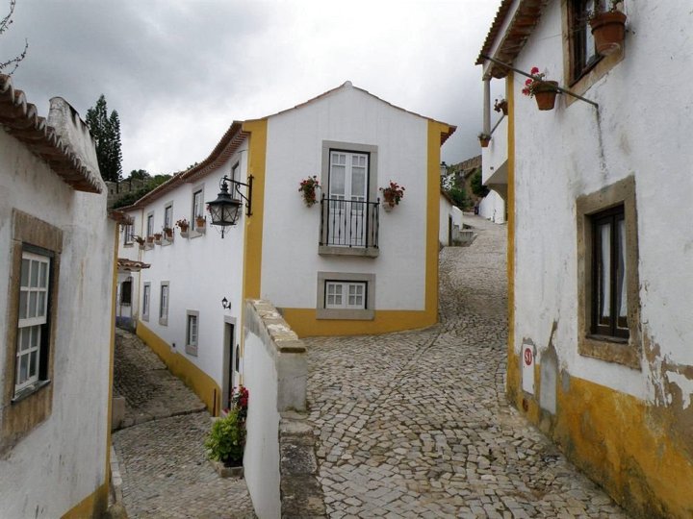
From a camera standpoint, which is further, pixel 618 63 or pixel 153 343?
pixel 153 343

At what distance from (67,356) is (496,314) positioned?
28.4 ft

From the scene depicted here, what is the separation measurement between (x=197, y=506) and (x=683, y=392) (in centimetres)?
618

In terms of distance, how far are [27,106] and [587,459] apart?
5.24 meters

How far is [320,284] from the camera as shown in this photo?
1130 centimetres

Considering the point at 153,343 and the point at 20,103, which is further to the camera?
the point at 153,343

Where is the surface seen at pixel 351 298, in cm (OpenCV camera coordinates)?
(11, 79, 1161)

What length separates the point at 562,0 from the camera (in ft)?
19.5

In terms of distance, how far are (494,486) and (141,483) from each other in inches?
244

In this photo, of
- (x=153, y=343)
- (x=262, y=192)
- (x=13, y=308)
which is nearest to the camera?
(x=13, y=308)

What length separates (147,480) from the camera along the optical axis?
9164 mm

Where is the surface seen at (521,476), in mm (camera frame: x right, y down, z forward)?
(1610, 2001, 5301)

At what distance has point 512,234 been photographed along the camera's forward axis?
280 inches

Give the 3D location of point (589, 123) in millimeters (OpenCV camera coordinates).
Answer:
(2214, -1241, 5238)

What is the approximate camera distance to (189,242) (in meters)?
15.3

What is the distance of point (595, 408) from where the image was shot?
16.5ft

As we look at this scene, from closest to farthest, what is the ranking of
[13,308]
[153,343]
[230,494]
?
[13,308]
[230,494]
[153,343]

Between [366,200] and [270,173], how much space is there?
78.4 inches

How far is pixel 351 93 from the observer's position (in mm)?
11578

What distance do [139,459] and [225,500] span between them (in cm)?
317

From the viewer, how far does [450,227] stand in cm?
2584

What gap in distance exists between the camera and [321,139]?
11.4 metres

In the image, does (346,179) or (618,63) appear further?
(346,179)
